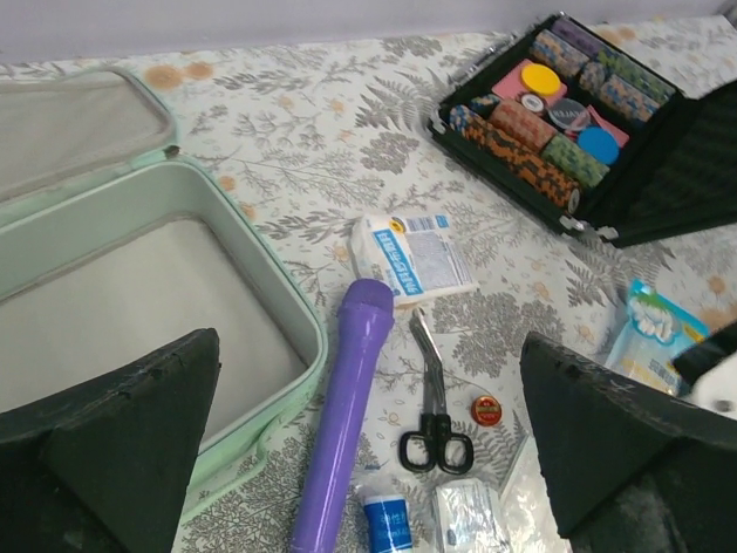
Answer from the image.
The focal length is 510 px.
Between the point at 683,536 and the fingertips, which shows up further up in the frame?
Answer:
the fingertips
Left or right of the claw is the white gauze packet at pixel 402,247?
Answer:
right
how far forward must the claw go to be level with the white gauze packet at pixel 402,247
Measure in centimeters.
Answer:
24.7
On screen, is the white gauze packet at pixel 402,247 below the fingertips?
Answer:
no
